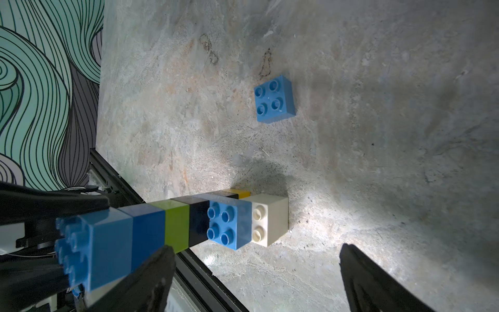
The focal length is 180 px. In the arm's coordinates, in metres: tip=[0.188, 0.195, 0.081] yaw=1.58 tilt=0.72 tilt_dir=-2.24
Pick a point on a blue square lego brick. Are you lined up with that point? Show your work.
Blue square lego brick: at (274, 103)
Spot straight below the gripper: (304, 211)
Error right in the picture ≈ -0.021 m
Error up in the picture ≈ 0.090 m
Picture right, in the arm's axes = (cos(yaw), sin(yaw)) = (cos(1.58), sin(1.58)) = (-0.009, 1.000)
Picture up, in the arm's axes = (-sin(yaw), cos(yaw)) = (-1.000, -0.009)
Move = error right · picture right + error up · picture up = -0.021 · (-0.009, 1.000) + 0.090 · (-1.000, -0.009) = (-0.090, -0.022) m
New position = tip + move = (0.188, 0.195) + (-0.090, -0.022) = (0.098, 0.173) m
Distance to move = √((-0.090)² + (-0.022)²) = 0.093 m
Lined up (within 0.02 m)? 0.093 ≥ 0.02, so no
